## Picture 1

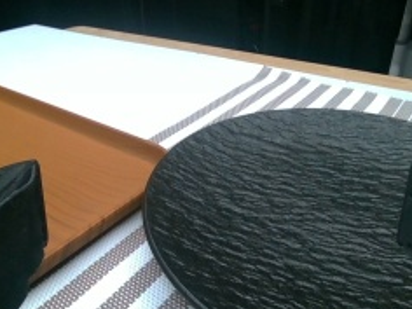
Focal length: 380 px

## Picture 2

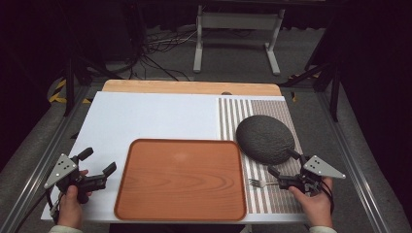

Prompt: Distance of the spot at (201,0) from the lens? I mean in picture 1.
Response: 154.2 centimetres

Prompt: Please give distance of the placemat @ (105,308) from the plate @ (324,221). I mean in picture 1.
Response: 12.0 centimetres

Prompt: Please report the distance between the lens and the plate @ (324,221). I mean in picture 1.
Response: 20.7 centimetres

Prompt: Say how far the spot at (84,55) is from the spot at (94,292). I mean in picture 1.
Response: 41.6 centimetres

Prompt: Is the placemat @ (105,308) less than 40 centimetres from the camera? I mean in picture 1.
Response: Yes

